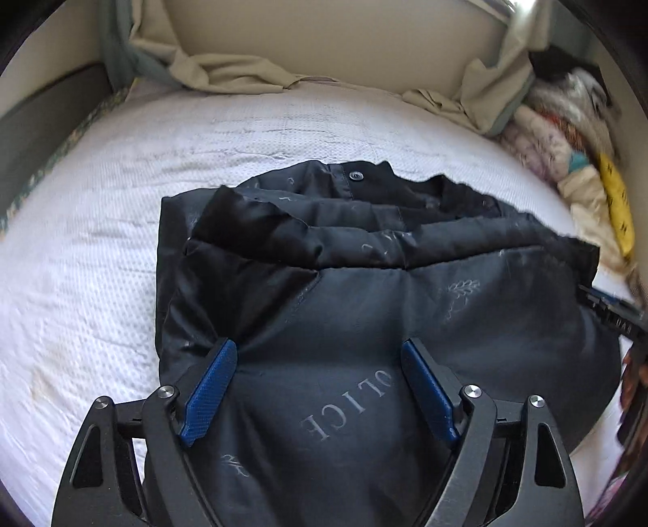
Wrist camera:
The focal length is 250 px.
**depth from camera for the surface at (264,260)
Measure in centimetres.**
Close to 12.8 centimetres.

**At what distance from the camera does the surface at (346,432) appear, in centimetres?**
That's 8.8 centimetres.

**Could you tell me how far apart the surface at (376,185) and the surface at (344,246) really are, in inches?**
About 5.6 inches.

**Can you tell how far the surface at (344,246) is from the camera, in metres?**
Looks like 0.139 metres.

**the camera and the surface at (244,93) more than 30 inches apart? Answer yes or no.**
No

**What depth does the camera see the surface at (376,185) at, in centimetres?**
Approximately 24.8 centimetres.

